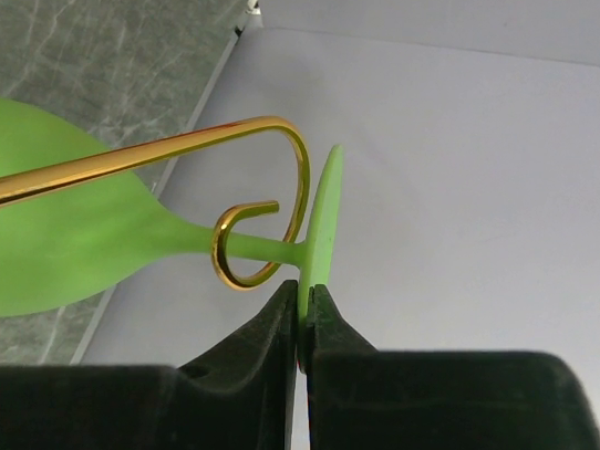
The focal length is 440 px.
Q: Guess how far pixel (68, 316) is from the lens. (Unit: mm) A rough figure will do. Just the number.
A: 419
Q: So how far away from us is pixel (342, 438) in this picture in mm? A rough figure will do. Just the number.
A: 30
Q: distance from camera to pixel (184, 178) in mm? A rough figure will do. Just the number.
A: 514
Q: What is the depth value of pixel (554, 348) in mm? A rough figure will do. Just the number.
A: 331
Q: Pixel (551, 38) — depth in mm? A rough figure will do. Just the number.
A: 386
Q: Determine whether pixel (464, 32) is located at a distance greater than 600 mm from the camera. Return a boolean.
A: false
